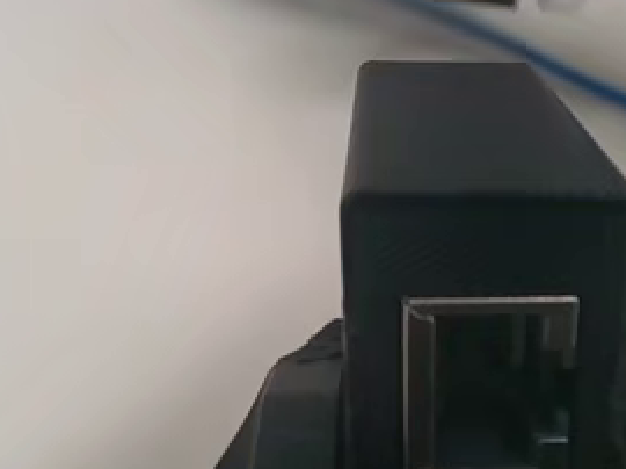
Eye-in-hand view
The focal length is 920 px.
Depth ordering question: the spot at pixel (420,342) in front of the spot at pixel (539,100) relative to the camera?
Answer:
yep
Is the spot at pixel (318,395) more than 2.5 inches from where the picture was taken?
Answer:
yep
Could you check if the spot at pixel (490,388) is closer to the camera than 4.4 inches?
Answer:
yep
